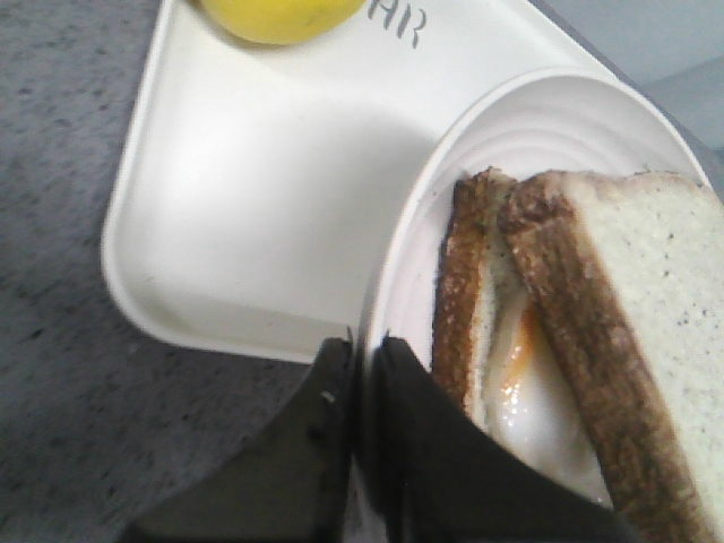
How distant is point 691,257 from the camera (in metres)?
0.185

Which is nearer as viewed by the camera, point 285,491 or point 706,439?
point 285,491

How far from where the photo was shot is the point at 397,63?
12.24 inches

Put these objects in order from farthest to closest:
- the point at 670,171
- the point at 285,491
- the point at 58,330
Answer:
the point at 670,171 > the point at 58,330 > the point at 285,491

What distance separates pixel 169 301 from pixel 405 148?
0.156m

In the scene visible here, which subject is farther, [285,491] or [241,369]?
[241,369]

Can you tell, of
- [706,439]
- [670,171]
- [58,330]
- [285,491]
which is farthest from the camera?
[670,171]

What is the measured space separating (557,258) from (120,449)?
0.146 metres

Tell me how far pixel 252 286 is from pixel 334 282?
0.041 m

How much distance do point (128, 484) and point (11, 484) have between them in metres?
0.032

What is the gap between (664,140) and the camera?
0.200m

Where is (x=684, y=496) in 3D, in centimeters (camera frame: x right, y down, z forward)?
(8.0, 6.2, 14.0)

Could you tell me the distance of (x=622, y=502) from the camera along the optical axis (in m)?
0.143

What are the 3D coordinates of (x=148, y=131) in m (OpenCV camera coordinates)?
(-0.079, -0.042, 0.206)

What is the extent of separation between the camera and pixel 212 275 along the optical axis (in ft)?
0.697

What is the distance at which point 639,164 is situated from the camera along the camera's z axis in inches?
8.15

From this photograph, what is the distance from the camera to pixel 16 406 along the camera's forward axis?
163 mm

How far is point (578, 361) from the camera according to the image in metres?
0.158

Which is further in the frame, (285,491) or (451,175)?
(451,175)

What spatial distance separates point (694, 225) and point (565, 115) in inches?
2.31

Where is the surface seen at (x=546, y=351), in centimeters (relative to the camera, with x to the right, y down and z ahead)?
(5.7, 3.3, 17.4)

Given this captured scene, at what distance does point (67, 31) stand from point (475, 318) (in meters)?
0.174

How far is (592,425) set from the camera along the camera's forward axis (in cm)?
15.4
